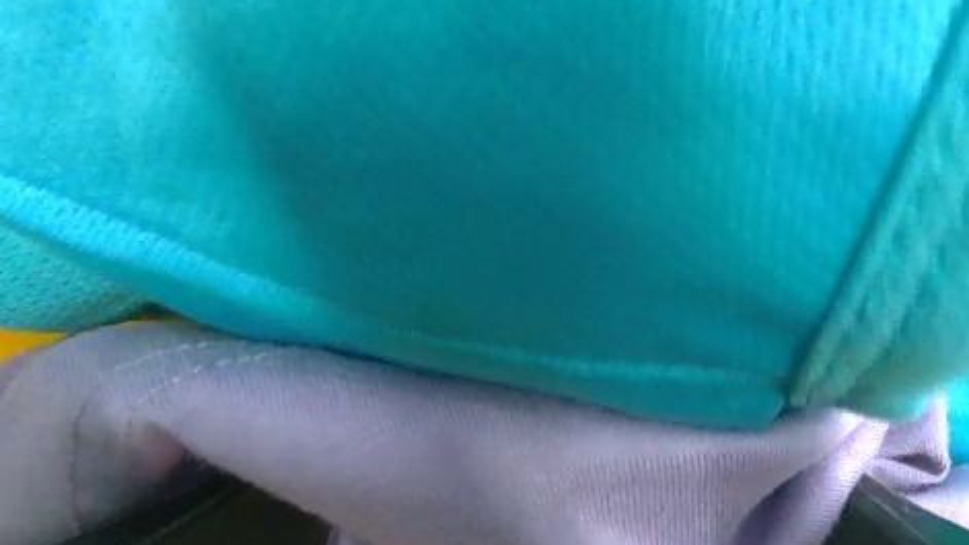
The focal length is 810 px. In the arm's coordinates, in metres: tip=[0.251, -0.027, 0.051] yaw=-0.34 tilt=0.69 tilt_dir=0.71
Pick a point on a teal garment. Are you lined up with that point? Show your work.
Teal garment: pixel (554, 112)
Spot straight below the gripper: (557, 456)
Offset right in the image: about -0.019 m
Offset up in the image: about 0.060 m
Image right, in the arm's axes = (cos(yaw), sin(yaw)) = (cos(-0.34), sin(-0.34)) = (0.943, -0.333)
Image up, in the arm's axes = (-sin(yaw), cos(yaw)) = (0.333, 0.943)
Move = offset right * image right + offset up * image up = -0.019 * (0.943, -0.333) + 0.060 * (0.333, 0.943) = (0.002, 0.063) m
Goal = tip + move = (0.251, -0.027) + (0.002, 0.063) = (0.253, 0.036) m
Length of the move = sqrt(0.002^2 + 0.063^2) = 0.063 m
Lined up (within 0.02 m)? 0.063 >= 0.02, so no
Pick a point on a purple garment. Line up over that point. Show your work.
Purple garment: pixel (554, 539)
Spot straight below the gripper: (557, 456)
Offset right in the image: about -0.018 m
Offset up in the image: about 0.013 m (measured in the arm's xy plane; from this camera angle, the point appears below the landing spot)
Image right, in the arm's axes = (cos(yaw), sin(yaw)) = (cos(-0.34), sin(-0.34)) = (0.943, -0.333)
Image up, in the arm's axes = (-sin(yaw), cos(yaw)) = (0.333, 0.943)
Move = offset right * image right + offset up * image up = -0.018 * (0.943, -0.333) + 0.013 * (0.333, 0.943) = (-0.013, 0.018) m
Goal = tip + move = (0.251, -0.027) + (-0.013, 0.018) = (0.238, -0.009) m
Length of the move = sqrt((-0.013)^2 + 0.018^2) = 0.022 m
Lined up before moving (within 0.02 m)? 0.022 >= 0.02, so no
